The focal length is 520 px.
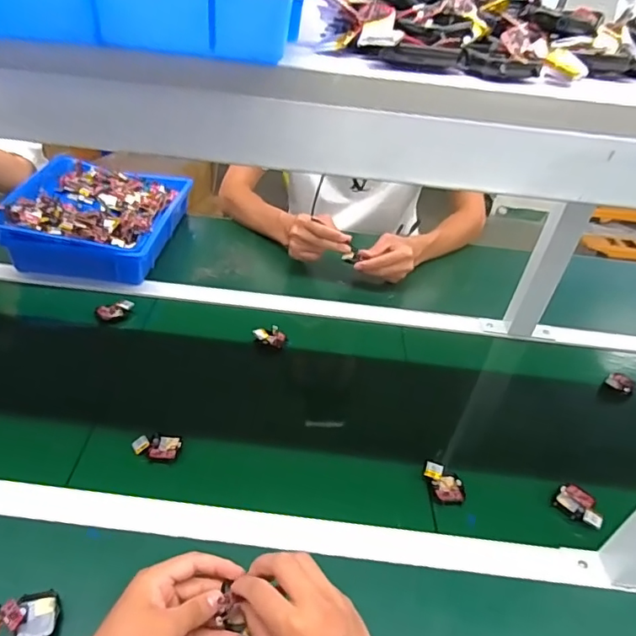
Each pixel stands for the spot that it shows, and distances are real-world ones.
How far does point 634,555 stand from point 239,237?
2.667ft

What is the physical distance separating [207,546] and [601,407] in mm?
622

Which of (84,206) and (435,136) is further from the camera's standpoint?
(84,206)

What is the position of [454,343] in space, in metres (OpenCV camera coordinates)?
(0.242, 0.054, 0.958)

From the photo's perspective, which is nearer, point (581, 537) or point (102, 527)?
point (102, 527)

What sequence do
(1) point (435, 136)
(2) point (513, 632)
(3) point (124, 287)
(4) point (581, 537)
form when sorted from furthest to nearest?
(3) point (124, 287) > (4) point (581, 537) > (2) point (513, 632) > (1) point (435, 136)

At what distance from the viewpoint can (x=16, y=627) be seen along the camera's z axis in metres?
0.387

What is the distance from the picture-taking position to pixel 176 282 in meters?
0.884

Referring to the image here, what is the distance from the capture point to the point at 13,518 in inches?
18.70

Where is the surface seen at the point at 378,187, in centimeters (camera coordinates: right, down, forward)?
(12.0, -25.9, 114.4)

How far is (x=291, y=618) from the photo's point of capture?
33.4 centimetres

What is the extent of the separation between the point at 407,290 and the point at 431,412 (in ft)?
0.899

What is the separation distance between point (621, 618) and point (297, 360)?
0.796 m

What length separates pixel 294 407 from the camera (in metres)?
1.172

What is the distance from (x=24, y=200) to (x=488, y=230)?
2.272m

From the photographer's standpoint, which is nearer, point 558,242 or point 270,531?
point 270,531

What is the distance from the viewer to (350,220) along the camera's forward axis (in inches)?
46.43

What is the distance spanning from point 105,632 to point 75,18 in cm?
39.2

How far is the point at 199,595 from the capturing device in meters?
0.397

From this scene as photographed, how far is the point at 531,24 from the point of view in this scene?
36.6 cm

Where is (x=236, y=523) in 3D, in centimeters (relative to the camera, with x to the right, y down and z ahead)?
(-9.0, 22.7, 53.6)

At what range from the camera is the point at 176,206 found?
1.008 m

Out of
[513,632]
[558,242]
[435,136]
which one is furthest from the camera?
[558,242]
